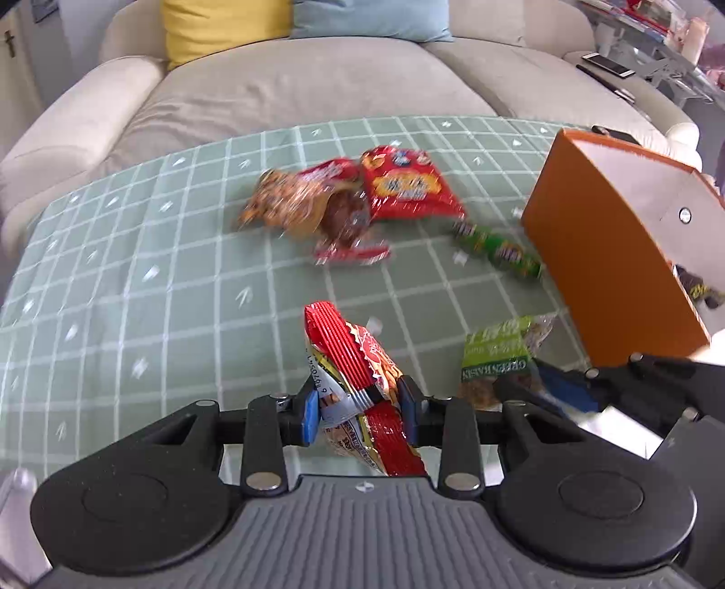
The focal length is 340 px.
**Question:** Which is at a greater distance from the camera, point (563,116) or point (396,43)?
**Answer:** Point (396,43).

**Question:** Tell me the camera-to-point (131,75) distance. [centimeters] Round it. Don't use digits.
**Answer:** Fifty-six centimetres.

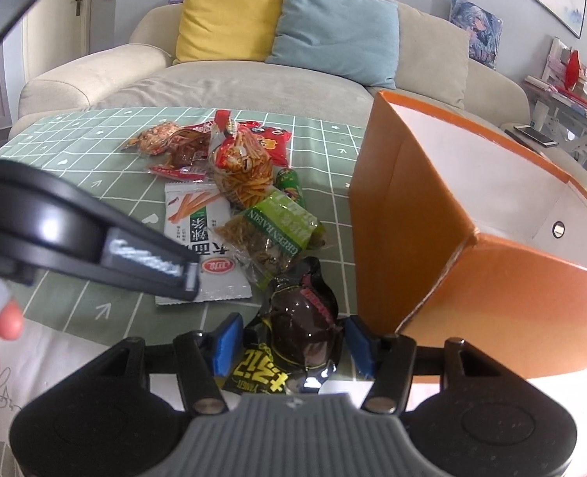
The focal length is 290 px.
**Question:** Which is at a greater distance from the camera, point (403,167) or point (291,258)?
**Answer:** Point (291,258).

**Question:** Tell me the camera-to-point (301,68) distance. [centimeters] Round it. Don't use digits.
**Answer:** Eighty-five centimetres.

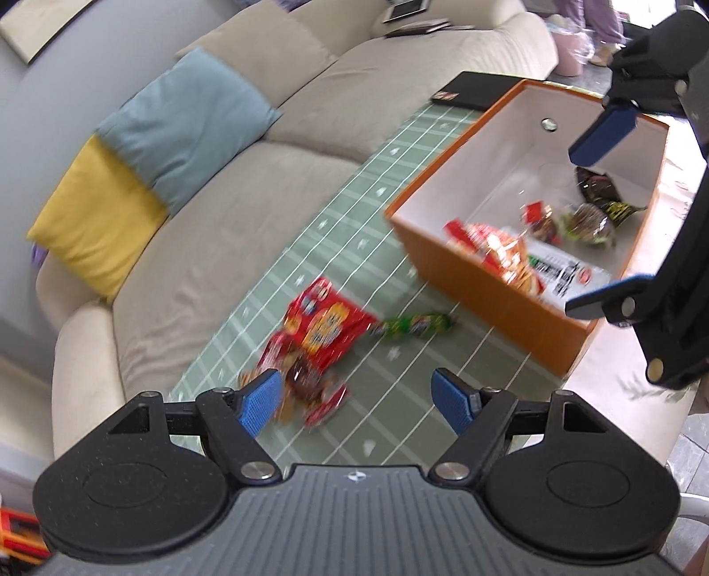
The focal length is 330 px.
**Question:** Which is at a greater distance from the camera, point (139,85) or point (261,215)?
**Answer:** Point (139,85).

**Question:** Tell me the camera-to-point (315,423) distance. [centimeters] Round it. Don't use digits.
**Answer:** Thirty-five centimetres.

